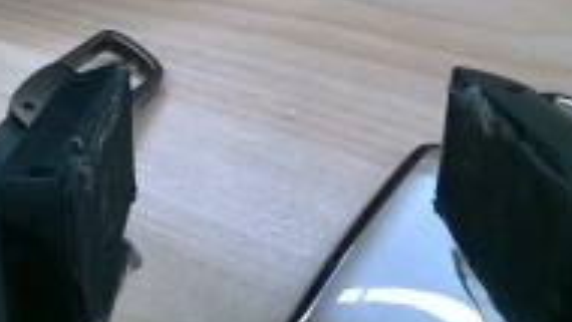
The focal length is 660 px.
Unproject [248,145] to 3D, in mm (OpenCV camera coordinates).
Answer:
(-10, -4, 163)

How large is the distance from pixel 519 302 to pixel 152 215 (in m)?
0.090

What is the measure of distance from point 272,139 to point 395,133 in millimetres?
32

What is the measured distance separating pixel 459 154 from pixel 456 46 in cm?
9.5

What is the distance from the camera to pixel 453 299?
0.447 ft

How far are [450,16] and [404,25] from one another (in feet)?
0.047

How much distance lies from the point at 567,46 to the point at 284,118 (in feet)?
0.281

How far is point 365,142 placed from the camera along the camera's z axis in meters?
0.167

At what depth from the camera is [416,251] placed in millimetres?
141

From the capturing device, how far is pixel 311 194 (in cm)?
15.8

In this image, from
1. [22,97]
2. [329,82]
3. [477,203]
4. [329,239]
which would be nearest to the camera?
[477,203]

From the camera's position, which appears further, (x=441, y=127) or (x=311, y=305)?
(x=441, y=127)

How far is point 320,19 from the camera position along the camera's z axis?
186 mm

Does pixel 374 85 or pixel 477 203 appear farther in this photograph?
pixel 374 85

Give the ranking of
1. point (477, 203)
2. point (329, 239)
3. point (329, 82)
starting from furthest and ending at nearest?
point (329, 82) → point (329, 239) → point (477, 203)

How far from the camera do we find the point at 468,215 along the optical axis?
0.320ft

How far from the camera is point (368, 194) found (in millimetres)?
160

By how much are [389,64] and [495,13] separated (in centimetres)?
3.9

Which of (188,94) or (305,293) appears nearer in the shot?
(305,293)

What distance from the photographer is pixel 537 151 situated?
81 mm

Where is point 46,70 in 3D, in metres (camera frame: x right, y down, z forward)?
(-0.054, -0.020, 0.142)

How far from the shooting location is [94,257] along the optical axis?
7.9 cm

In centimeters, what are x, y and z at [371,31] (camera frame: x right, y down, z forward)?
(2.4, -3.7, 18.6)
